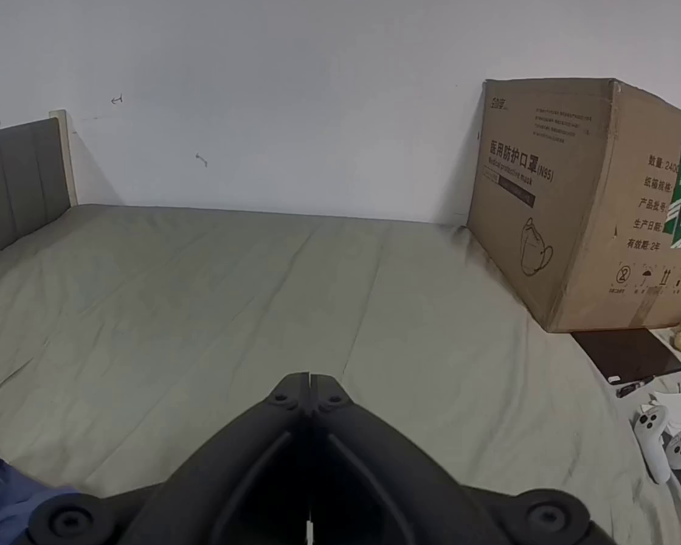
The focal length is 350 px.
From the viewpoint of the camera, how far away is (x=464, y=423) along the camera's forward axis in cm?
43.9

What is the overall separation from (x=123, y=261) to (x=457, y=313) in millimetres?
772

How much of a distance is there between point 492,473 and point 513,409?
123 mm

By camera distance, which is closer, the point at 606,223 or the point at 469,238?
the point at 606,223

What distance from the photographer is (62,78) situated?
878 millimetres

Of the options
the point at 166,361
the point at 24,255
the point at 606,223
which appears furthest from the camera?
the point at 24,255

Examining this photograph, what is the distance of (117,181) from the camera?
1.090 meters

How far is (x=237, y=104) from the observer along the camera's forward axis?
0.978 metres

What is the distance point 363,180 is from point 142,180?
2.621 ft

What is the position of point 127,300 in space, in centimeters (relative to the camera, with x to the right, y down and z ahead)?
(-42.0, 6.6, 60.4)

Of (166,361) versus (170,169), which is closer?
(166,361)

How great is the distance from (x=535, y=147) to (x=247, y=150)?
851mm

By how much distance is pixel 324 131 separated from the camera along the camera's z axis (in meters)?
1.024

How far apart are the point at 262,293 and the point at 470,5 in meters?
1.047

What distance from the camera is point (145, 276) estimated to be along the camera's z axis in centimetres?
69.2

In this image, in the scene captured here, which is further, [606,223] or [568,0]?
[568,0]

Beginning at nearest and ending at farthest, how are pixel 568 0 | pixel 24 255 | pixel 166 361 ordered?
pixel 166 361
pixel 24 255
pixel 568 0

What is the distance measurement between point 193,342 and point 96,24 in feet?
3.923

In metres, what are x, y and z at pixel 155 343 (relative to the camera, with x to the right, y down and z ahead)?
(-0.302, 0.125, 0.514)

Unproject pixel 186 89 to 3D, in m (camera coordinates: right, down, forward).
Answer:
(-0.497, -0.592, 0.945)

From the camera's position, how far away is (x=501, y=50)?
2.896ft

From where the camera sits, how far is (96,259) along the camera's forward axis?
72.8 cm

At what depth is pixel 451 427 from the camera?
0.433m
